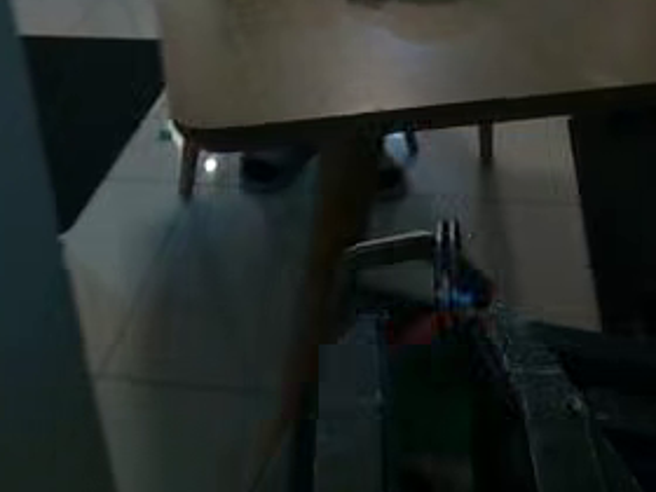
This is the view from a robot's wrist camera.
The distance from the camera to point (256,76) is 23.4 in.
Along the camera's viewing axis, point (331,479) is 3.1 in out.
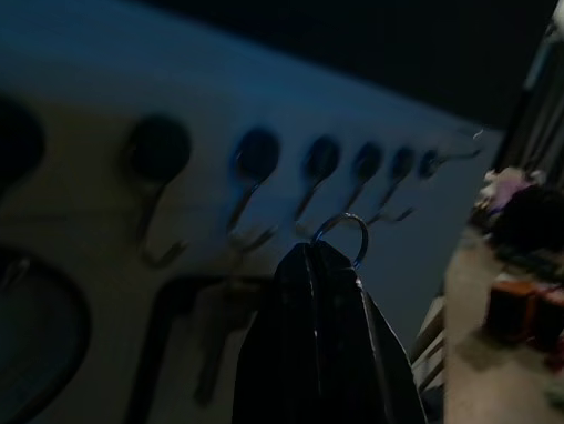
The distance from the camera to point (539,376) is 27.8 in.
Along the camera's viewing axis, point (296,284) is 3.6 in out.
